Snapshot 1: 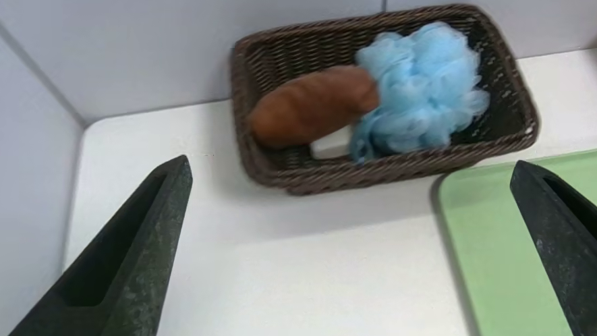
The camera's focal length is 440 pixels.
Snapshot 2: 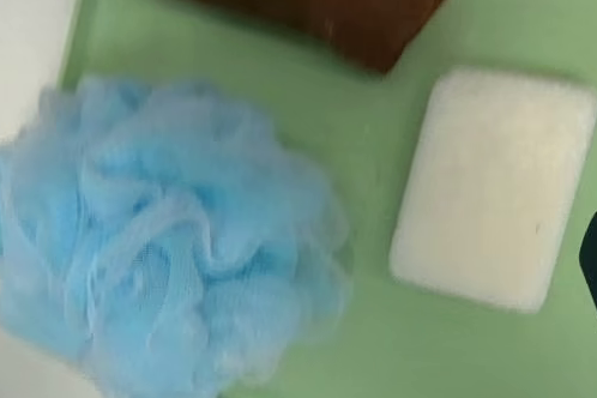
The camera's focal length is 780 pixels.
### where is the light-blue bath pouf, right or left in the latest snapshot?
left

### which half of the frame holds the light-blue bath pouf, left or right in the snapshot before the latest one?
right

